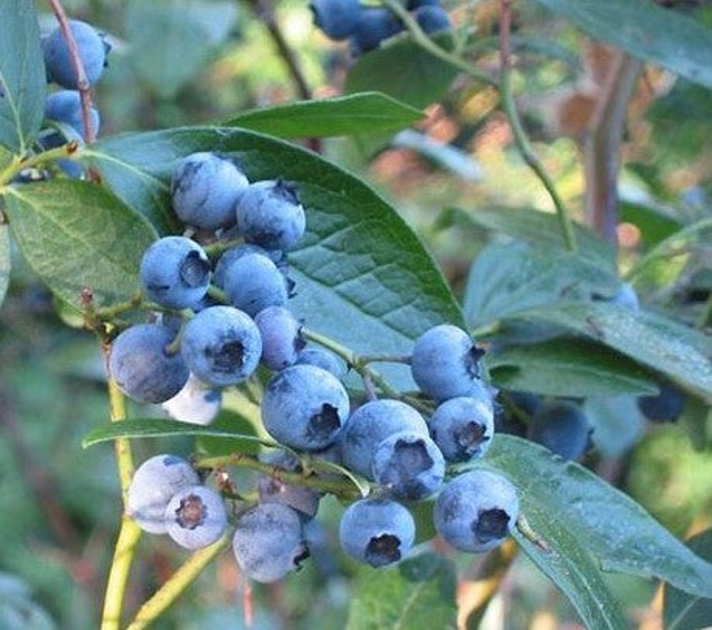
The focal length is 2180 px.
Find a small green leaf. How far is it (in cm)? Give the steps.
Pixel: (331, 117)
Edge pixels: (225, 123), (421, 112)
Size in the image = √((421 − 225)² + (123 − 112)²) = 196 px
Physical size ≈ 3.8 cm
Distance = focal length × physical size / size in the image = 2180 × 3.8 / 196 = 42.3 cm
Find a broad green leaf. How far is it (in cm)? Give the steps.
Pixel: (335, 245)
Edge pixels: (118, 137), (463, 323)
Size in the image = √((463 − 118)² + (323 − 137)²) = 392 px
Physical size ≈ 7.2 cm
Distance = focal length × physical size / size in the image = 2180 × 7.2 / 392 = 40.0 cm
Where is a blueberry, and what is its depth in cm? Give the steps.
Pixel: (304, 407)
Edge pixels: (262, 401), (348, 413)
Size in the image = √((348 − 262)² + (413 − 401)²) = 87 px
Physical size ≈ 1.4 cm
Distance = focal length × physical size / size in the image = 2180 × 1.4 / 87 = 35.1 cm
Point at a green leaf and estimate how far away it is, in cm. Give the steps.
Pixel: (171, 430)
Edge pixels: (90, 432), (278, 444)
Size in the image = √((278 − 90)² + (444 − 432)²) = 188 px
Physical size ≈ 3.1 cm
Distance = focal length × physical size / size in the image = 2180 × 3.1 / 188 = 35.9 cm
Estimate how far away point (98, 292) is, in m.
0.38
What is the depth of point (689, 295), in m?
0.55
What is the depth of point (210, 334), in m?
0.35
